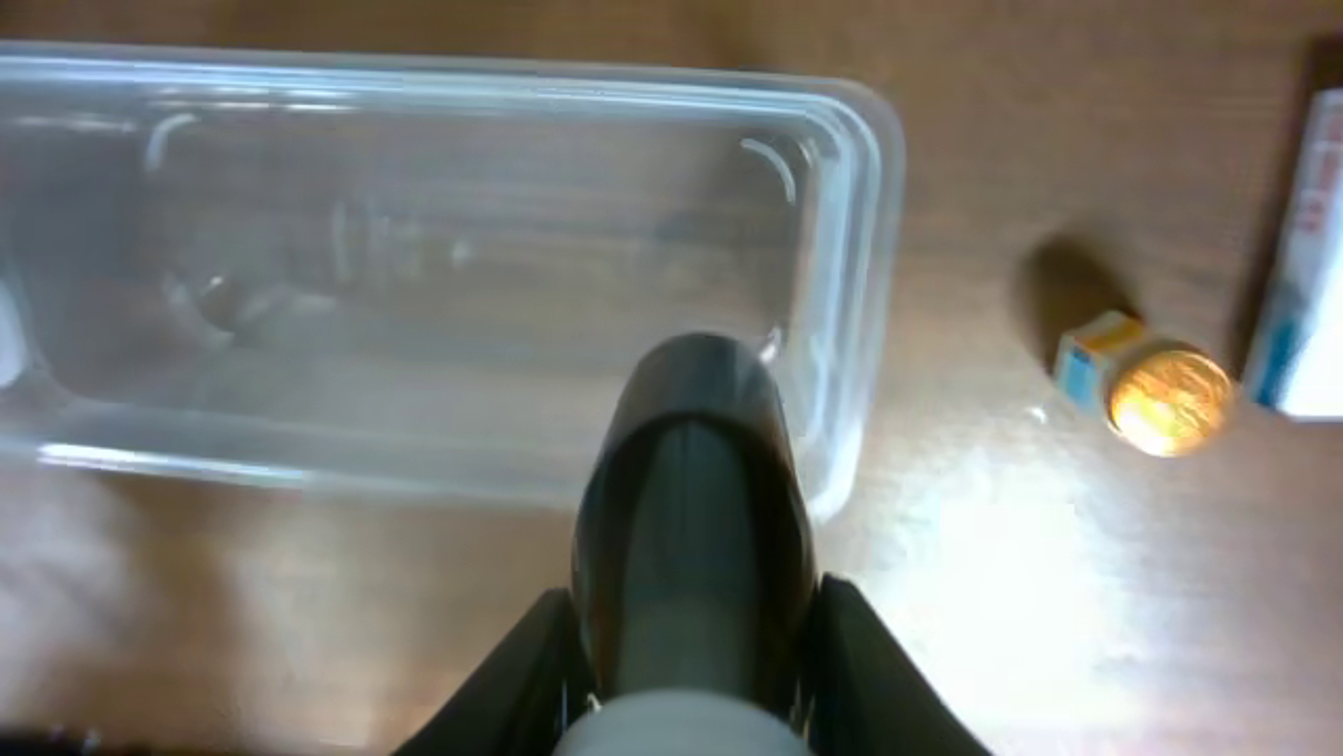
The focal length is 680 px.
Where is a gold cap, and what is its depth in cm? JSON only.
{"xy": [1171, 391], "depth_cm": 24.7}
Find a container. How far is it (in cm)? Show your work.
Location: (357, 255)
Endpoints: (433, 490), (453, 60)
Size in pixels = √((453 − 433)² + (490 − 60)²) = 430 px
Actual size ≈ 20.1 cm
Distance = focal length × actual size / size in pixels = 680 × 20.1 / 430 = 31.8 cm
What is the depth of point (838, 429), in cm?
31.7
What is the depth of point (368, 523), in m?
0.355
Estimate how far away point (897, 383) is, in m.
0.308
